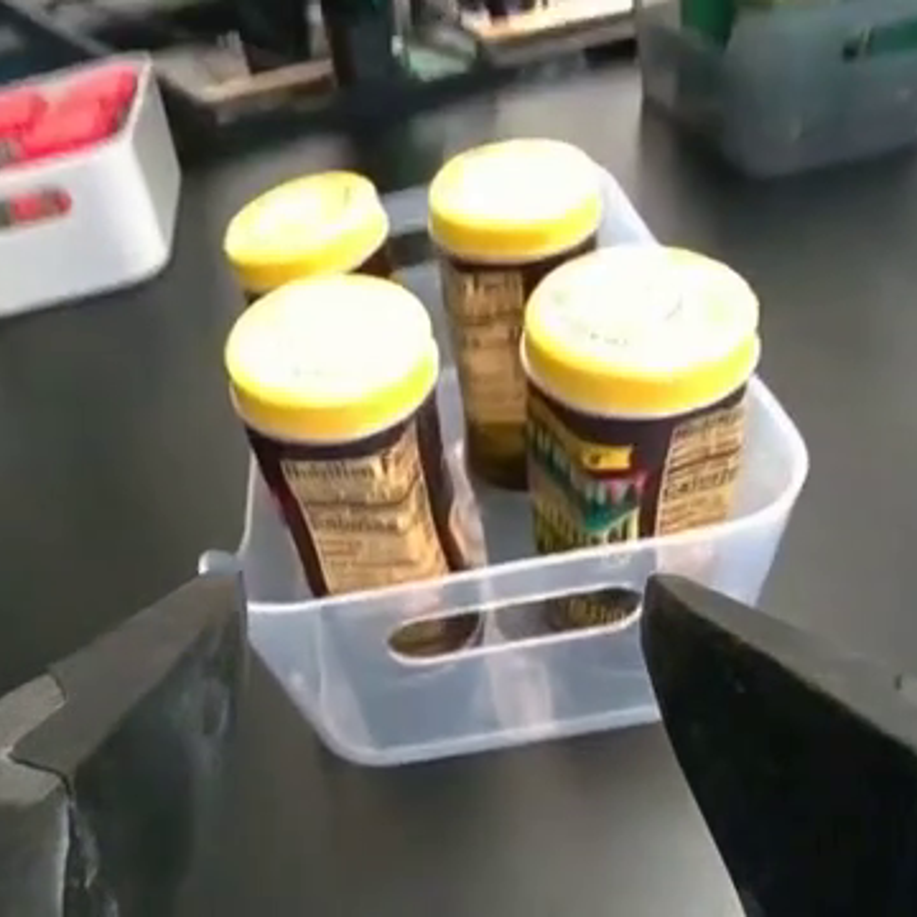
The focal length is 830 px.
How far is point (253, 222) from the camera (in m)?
0.261
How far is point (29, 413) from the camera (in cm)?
44.7
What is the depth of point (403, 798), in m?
0.247
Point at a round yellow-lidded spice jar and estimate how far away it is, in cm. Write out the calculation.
Pixel: (643, 314)
Opposite edges: (527, 401), (743, 392)
Apparent span = √((743 - 527)² + (401 - 392)²) = 216 px
True span ≈ 4.8 cm
Depth = focal length · true span / apparent span = 830 · 4.8 / 216 = 18.4 cm
